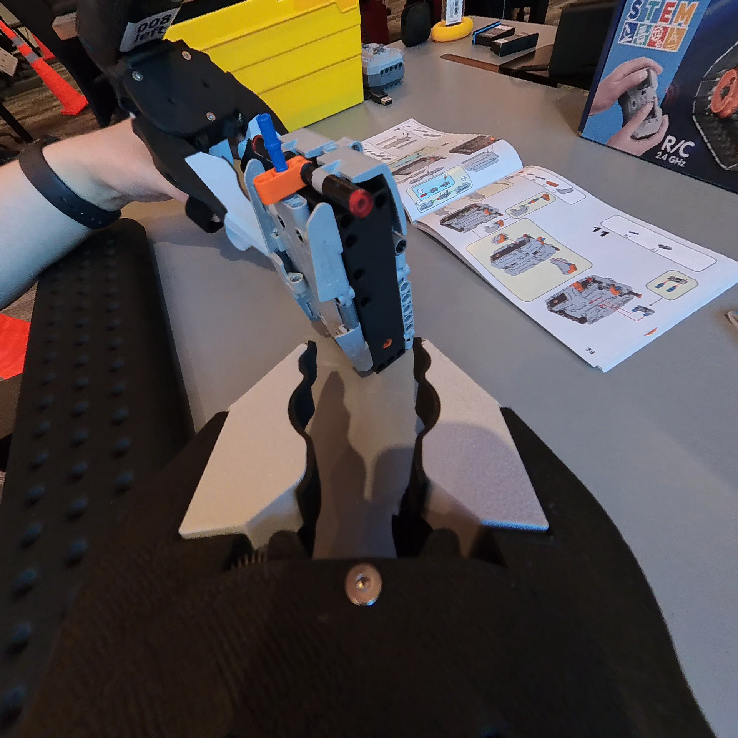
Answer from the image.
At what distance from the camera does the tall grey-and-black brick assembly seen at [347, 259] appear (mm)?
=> Looking through the camera, the tall grey-and-black brick assembly seen at [347, 259] is about 123 mm away.
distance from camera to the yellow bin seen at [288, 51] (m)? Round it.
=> The yellow bin seen at [288, 51] appears at a camera distance of 0.36 m.
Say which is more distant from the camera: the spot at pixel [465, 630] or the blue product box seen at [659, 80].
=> Of the spot at pixel [465, 630] and the blue product box seen at [659, 80], the one with the larger depth is the blue product box seen at [659, 80].
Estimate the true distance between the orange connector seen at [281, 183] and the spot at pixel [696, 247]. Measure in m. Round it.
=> The distance separating the orange connector seen at [281, 183] and the spot at pixel [696, 247] is roughly 0.27 m.
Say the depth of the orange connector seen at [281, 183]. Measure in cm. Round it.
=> The orange connector seen at [281, 183] lies at roughly 11 cm from the camera.
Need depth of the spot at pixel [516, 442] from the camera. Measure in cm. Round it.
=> In this image, the depth of the spot at pixel [516, 442] is roughly 8 cm.
